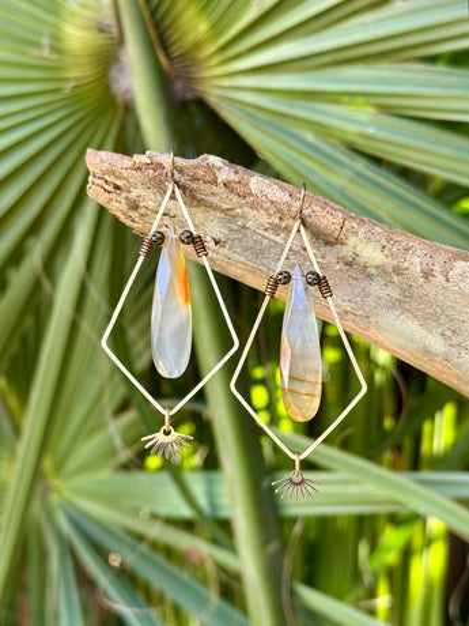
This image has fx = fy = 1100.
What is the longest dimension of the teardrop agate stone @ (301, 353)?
3.3 cm.
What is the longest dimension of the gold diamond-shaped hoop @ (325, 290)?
6.6 cm.
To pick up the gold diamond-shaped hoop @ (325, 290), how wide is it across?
2.7 cm.
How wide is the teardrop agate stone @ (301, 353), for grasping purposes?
0.8 cm.
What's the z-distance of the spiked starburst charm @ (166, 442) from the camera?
23.2 cm.
